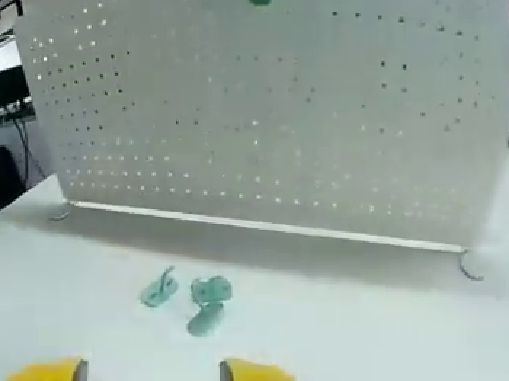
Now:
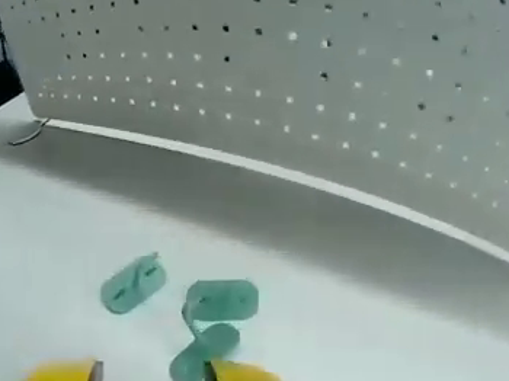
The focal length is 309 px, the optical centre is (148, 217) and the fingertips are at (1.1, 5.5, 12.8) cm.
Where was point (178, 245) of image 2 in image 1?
[184, 268]
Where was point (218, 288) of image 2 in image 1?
[210, 283]
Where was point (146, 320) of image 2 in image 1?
[170, 308]
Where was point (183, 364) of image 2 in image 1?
[196, 324]
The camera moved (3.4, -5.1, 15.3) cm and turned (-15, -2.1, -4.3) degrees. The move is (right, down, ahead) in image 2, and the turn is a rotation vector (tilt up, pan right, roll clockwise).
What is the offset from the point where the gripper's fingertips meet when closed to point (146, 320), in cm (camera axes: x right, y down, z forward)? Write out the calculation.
Same point in image 1: (170, 308)
Lens distortion: small
With the camera's turn undone = (170, 308) rotated by (15, 2.1, 4.3) degrees = (177, 227)
Shift in y = 227 − 320 = -93 px
Pixels from centre = 227 − 217 = 10 px
Depth = (focal length × move down − pixels from centre × move ahead) / shift = (309 × (-5.1) − 10 × 15.3) / (-93) = (-1575.9 − 153) / (-93) = -1728.9 / (-93) = 18.6 cm
Right of the camera ≈ -0.1 cm
Down from the camera ≈ 6.5 cm
From the fingertips = (right, down, depth) − fingertips = (-0.1, 6.5, 18.6) − (1.1, 5.5, 12.8) = (-1.2, 1.0, 5.8) cm
If I closed now, would that point be between the fingertips? no
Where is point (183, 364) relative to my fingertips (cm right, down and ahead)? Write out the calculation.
Same point in image 1: (196, 324)
Lens distortion: significant, but it mostly cancels in the depth
With the camera's turn undone = (196, 324) rotated by (15, 2.1, 4.3) degrees = (200, 243)
Shift in y = 243 − 364 = -121 px
Pixels from centre = 243 − 217 = 26 px
Depth = (focal length × move down − pixels from centre × move ahead) / shift = (309 × (-5.1) − 26 × 15.3) / (-121) = (-1575.9 − 397.8) / (-121) = -1973.7 / (-121) = 16.3 cm
Right of the camera ≈ 2.1 cm
Down from the camera ≈ 8.4 cm
From the fingertips = (right, down, depth) − fingertips = (2.1, 8.4, 16.3) − (1.1, 5.5, 12.8) = (1.0, 2.9, 3.5) cm
If I closed now, would that point be between the fingertips? no
